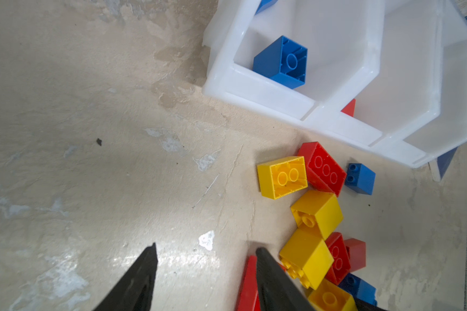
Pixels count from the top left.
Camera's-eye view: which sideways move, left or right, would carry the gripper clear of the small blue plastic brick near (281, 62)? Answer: left
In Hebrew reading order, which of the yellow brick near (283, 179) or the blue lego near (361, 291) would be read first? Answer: the blue lego
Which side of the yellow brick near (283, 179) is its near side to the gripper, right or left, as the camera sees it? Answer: left
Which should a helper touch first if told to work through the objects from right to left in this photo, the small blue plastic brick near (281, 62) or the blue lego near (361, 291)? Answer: the blue lego
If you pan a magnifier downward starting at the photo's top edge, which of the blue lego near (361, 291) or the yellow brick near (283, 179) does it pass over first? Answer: the yellow brick
